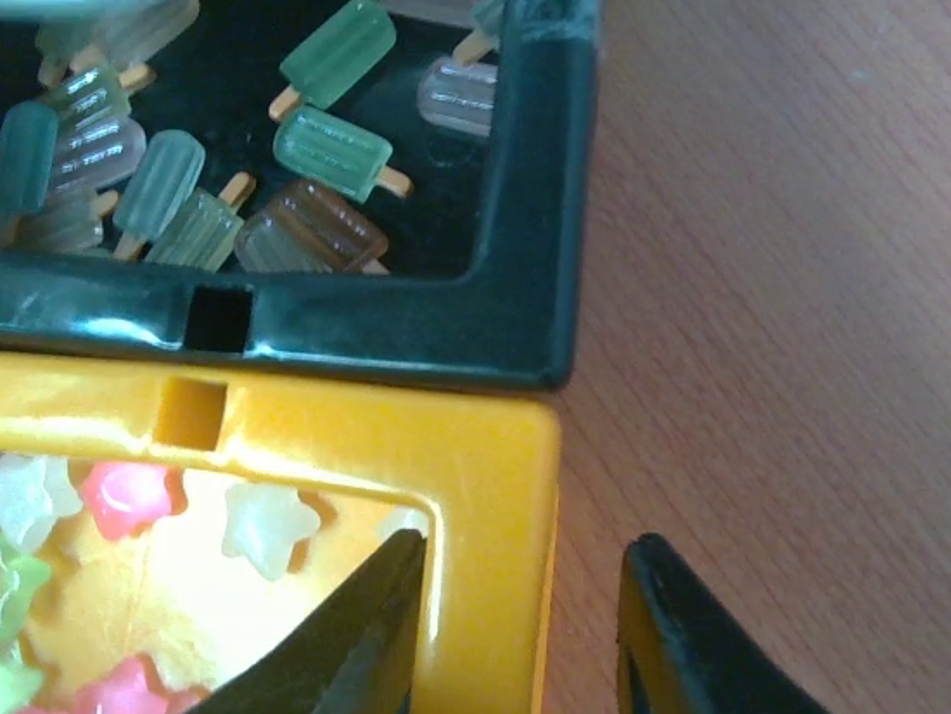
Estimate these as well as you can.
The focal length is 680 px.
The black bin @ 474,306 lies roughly 5 cm from the fingertips.
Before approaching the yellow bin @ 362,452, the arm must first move 2 cm to the left and 3 cm up.
